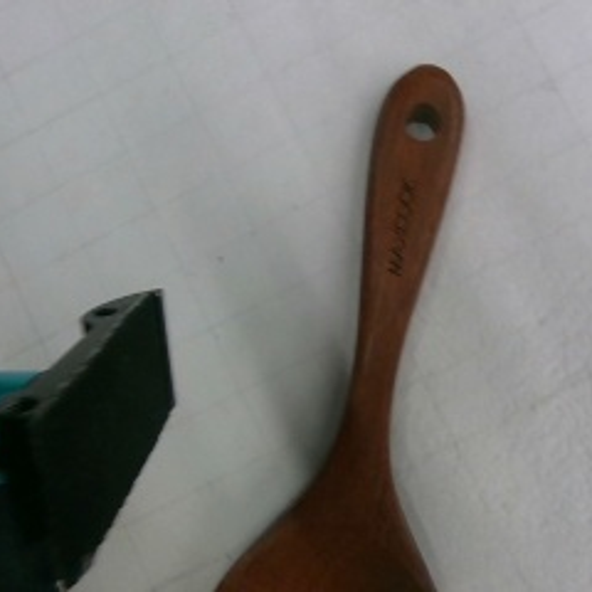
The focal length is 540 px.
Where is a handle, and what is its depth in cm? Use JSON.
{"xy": [420, 117], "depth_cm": 15.0}
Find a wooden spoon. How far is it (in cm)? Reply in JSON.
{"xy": [336, 546], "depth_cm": 14.2}
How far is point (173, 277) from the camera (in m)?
0.155
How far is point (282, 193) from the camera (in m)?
0.154
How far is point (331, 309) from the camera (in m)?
0.152
